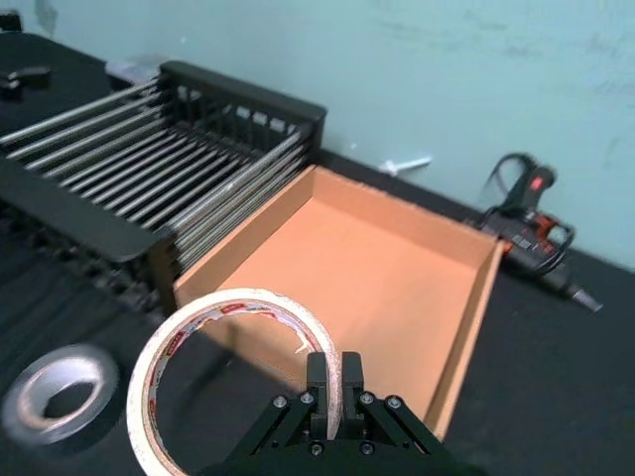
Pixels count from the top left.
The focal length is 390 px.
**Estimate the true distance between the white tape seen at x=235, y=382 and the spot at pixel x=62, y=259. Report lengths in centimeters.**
In the real scene, the white tape seen at x=235, y=382 and the spot at pixel x=62, y=259 are separated by 19 cm, point to point.

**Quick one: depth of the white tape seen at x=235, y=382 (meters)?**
Seen from the camera, the white tape seen at x=235, y=382 lies at a depth of 0.27 m.

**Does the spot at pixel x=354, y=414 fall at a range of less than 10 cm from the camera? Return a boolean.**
false

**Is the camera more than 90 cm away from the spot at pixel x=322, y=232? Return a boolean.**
false

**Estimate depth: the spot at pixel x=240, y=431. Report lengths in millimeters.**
Measured from the camera, the spot at pixel x=240, y=431 is 246 mm away.

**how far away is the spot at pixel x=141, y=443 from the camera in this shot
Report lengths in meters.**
The range from the camera to the spot at pixel x=141, y=443 is 0.16 m.

